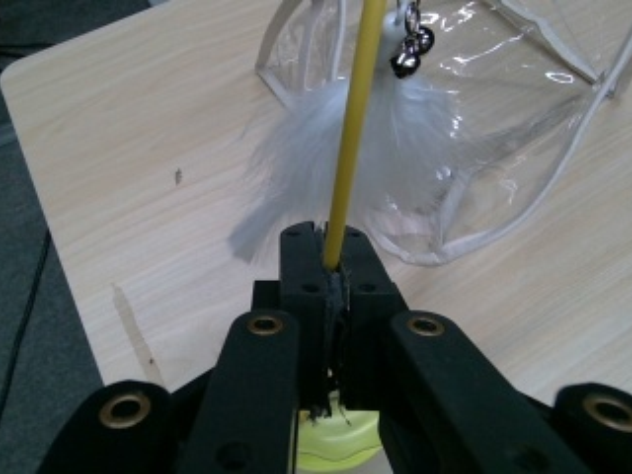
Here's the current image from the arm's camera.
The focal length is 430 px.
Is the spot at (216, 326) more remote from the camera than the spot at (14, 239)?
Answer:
nope
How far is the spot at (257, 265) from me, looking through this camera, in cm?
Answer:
32.1 cm
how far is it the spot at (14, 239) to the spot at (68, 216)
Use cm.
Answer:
85.1 cm
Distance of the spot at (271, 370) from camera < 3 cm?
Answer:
nope
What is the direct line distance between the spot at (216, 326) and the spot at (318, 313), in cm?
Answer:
23.3 cm
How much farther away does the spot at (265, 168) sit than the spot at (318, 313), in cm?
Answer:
27.4 cm
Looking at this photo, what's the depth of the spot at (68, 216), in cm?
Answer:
33.3 cm
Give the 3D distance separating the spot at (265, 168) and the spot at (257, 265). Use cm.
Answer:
8.7 cm
